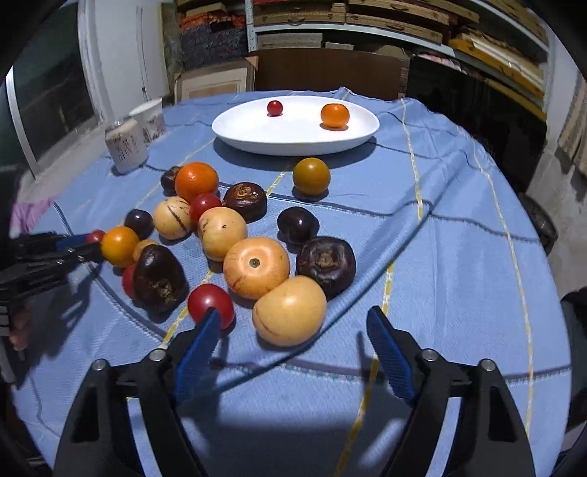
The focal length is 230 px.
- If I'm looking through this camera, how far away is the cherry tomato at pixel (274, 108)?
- 353 millimeters
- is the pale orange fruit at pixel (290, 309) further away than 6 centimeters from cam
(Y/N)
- Y
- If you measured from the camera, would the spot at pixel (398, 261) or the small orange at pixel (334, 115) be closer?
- the spot at pixel (398, 261)
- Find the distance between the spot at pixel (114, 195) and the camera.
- 249 millimeters
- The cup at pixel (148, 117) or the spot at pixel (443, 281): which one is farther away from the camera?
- the cup at pixel (148, 117)
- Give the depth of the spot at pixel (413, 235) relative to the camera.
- 186 millimeters
